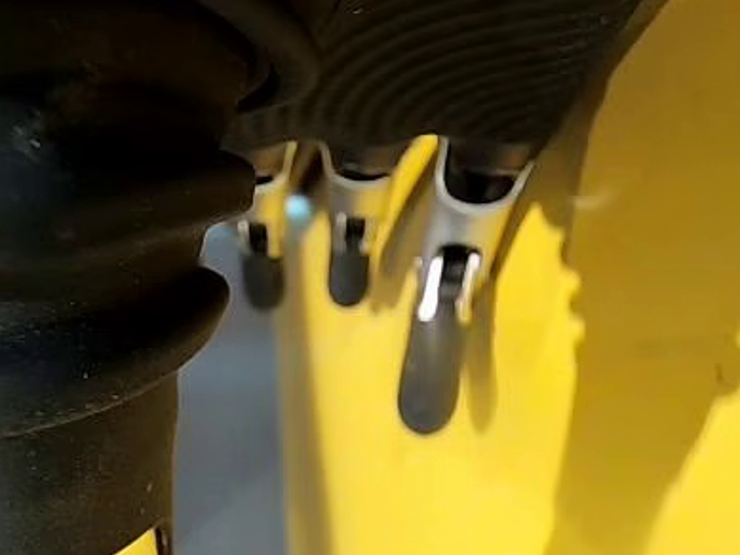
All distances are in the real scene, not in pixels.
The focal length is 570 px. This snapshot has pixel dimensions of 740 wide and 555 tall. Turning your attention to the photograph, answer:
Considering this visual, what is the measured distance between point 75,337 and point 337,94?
62mm

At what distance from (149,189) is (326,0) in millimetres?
33

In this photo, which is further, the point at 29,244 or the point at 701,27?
the point at 701,27

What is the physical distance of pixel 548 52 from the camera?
0.343ft

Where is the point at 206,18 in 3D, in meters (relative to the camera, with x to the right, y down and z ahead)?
(-0.016, -0.025, 0.060)

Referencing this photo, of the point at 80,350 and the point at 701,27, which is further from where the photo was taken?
the point at 701,27

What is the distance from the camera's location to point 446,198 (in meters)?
0.156

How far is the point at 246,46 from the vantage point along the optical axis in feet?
0.219

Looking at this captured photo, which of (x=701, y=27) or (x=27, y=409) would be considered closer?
(x=27, y=409)

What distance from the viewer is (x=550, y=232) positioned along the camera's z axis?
18.0 cm

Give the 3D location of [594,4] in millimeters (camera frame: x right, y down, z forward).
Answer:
(31, -38, 97)

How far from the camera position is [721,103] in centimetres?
13.4

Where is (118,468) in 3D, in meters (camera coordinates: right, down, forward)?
(-0.031, 0.023, 0.065)

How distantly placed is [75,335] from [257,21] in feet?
0.123

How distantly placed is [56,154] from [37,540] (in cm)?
4.6

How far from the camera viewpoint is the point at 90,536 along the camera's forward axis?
6.5 centimetres

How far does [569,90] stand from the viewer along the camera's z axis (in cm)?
12.0

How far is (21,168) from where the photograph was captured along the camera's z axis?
0.047 m

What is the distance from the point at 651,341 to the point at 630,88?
60mm

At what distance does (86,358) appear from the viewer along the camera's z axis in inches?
2.17

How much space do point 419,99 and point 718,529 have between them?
0.350ft
